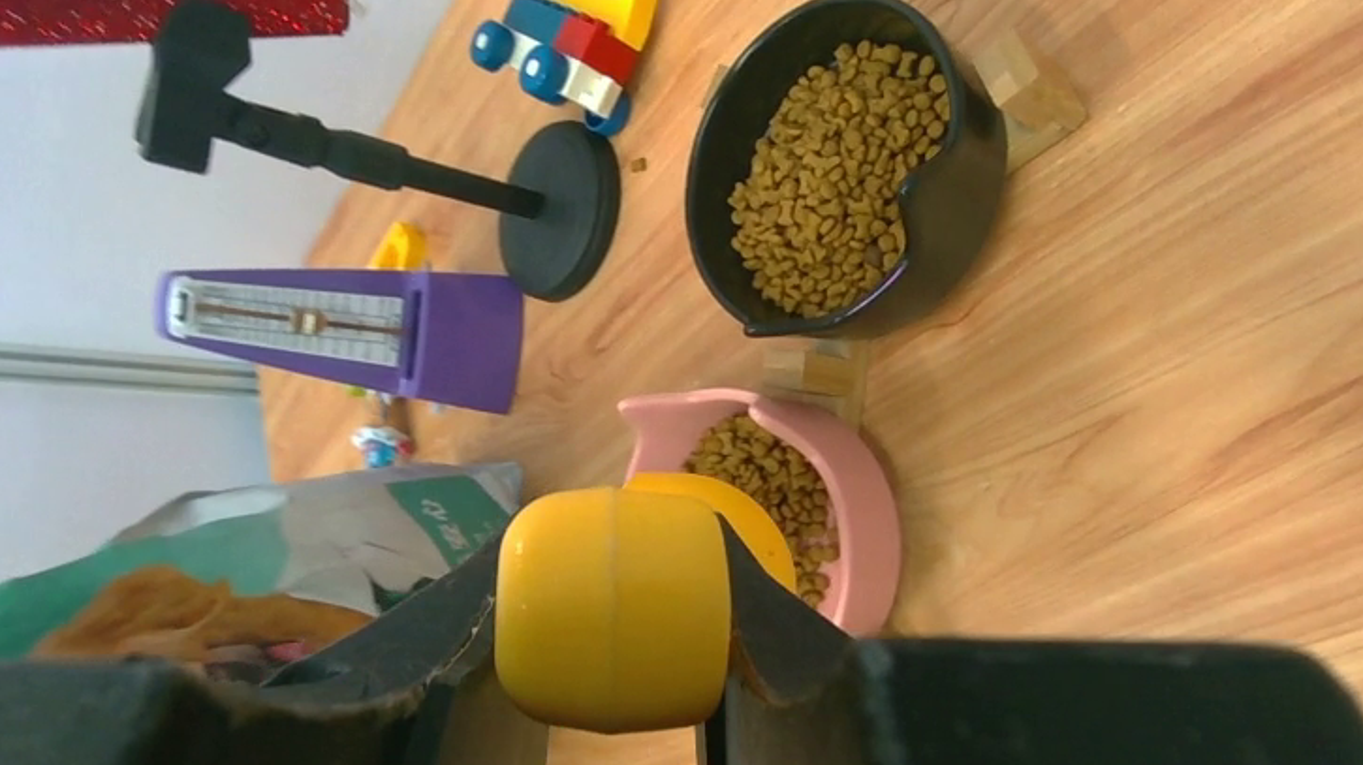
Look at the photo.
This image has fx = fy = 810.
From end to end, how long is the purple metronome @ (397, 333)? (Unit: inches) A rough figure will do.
around 8 in
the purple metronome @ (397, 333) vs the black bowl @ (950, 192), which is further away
the purple metronome
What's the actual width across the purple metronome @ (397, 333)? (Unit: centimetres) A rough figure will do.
around 7 cm
